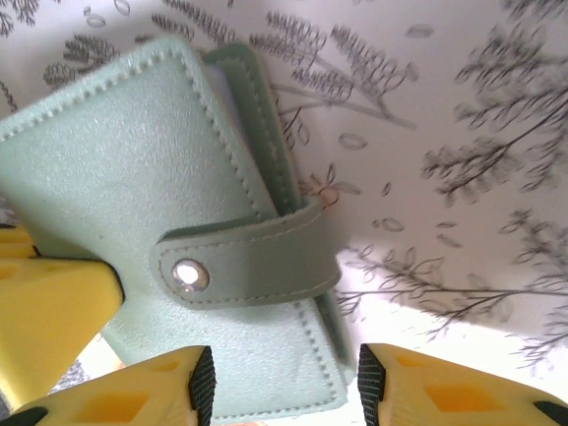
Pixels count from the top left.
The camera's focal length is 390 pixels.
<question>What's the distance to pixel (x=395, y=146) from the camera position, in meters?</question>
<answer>~0.091 m.</answer>
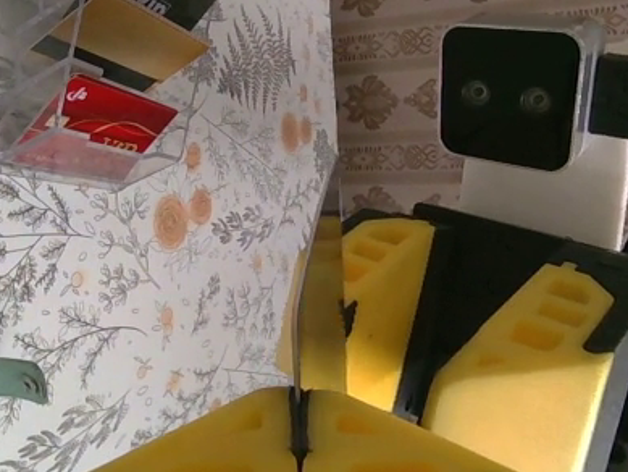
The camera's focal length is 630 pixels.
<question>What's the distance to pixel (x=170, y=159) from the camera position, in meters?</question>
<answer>~0.412 m.</answer>
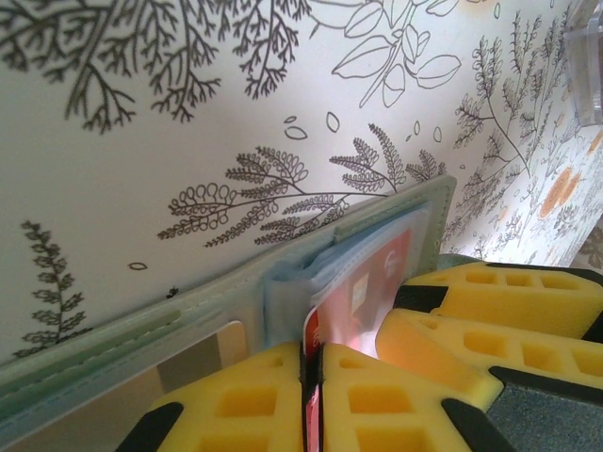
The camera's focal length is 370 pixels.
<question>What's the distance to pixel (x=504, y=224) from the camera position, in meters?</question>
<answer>~0.209 m.</answer>
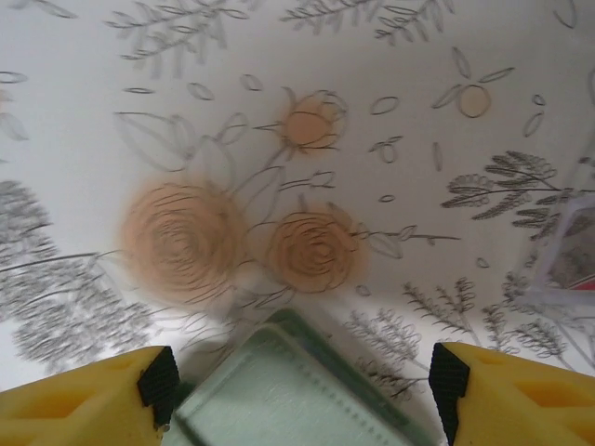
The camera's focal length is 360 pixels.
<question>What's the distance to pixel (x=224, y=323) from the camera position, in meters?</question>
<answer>~0.119 m.</answer>
